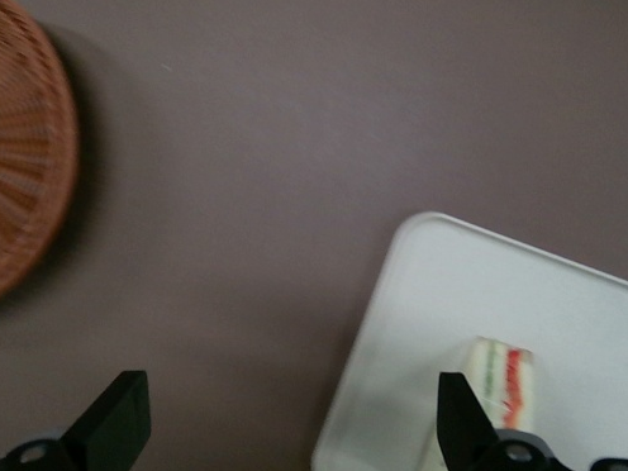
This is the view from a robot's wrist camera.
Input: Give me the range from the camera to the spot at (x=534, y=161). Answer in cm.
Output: Its depth is about 40.2 cm.
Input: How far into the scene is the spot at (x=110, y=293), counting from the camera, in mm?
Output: Around 439 mm.
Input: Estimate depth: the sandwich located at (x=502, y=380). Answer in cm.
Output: 40.6 cm from the camera.
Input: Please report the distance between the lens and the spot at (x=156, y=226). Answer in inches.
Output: It's 17.0 in away.
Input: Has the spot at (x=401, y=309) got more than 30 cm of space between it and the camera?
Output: yes
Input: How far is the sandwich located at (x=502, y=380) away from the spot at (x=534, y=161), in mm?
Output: ~185 mm
